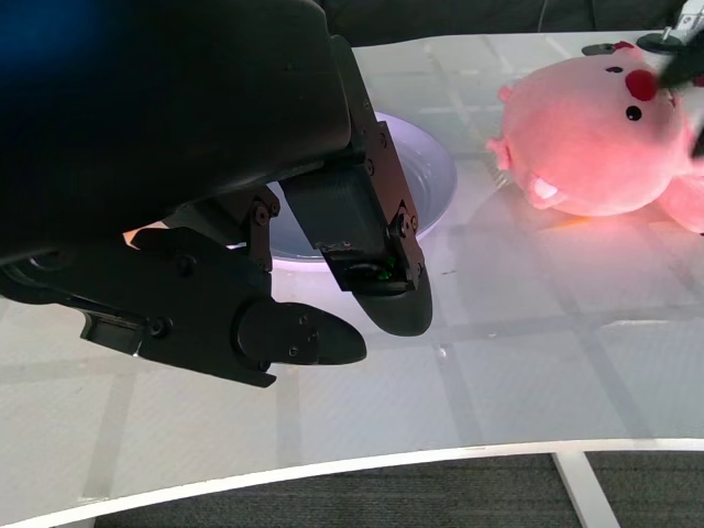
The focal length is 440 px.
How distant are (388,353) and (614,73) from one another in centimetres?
22.1

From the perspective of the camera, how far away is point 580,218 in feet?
1.09

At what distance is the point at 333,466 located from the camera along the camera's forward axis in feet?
0.68

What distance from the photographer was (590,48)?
1.888 ft

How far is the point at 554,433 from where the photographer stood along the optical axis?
0.22 metres

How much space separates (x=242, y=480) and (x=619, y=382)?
20.3cm

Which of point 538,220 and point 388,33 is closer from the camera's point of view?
point 538,220

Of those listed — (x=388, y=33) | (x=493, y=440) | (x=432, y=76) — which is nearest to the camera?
(x=493, y=440)

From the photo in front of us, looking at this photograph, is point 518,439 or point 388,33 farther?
point 388,33

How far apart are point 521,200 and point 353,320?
179mm

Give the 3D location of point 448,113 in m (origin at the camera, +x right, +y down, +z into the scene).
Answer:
(0.092, -0.153, 0.443)

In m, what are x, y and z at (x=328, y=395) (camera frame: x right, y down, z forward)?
(-0.015, 0.069, 0.228)

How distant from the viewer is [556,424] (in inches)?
8.63

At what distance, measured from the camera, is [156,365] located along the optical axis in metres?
0.24

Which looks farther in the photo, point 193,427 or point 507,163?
point 507,163

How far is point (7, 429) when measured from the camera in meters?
0.21

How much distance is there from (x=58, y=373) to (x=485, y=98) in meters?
0.45

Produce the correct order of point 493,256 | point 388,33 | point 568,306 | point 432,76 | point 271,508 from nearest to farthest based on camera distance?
point 568,306 < point 493,256 < point 432,76 < point 271,508 < point 388,33

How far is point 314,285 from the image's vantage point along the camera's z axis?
0.918ft

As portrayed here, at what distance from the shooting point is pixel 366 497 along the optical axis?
832 millimetres

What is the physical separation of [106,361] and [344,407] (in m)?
0.14

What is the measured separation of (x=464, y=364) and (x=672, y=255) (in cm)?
18.5

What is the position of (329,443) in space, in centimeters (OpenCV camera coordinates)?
(-1.4, 8.7, 21.1)
